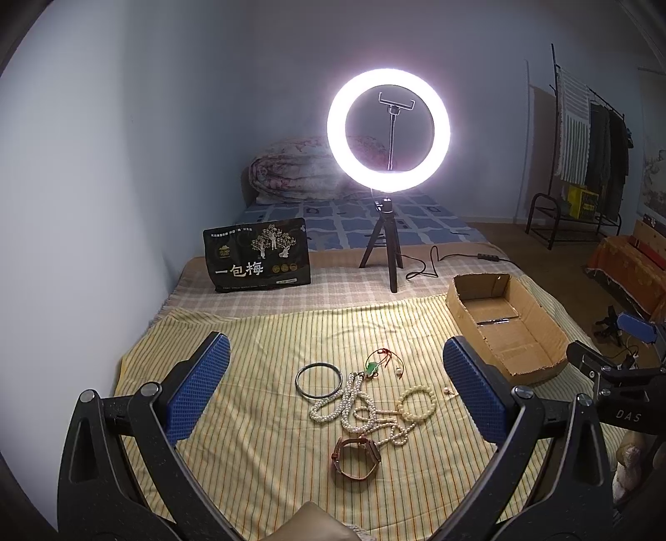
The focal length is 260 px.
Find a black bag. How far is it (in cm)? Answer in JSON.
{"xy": [258, 260], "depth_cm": 55.3}
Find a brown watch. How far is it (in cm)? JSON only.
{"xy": [356, 455], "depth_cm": 25.0}
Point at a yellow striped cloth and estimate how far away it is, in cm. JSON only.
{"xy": [267, 358], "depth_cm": 39.2}
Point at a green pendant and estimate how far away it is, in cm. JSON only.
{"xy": [370, 370], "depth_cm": 36.6}
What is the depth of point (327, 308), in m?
0.512
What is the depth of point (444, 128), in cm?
45.1
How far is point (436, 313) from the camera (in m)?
0.477
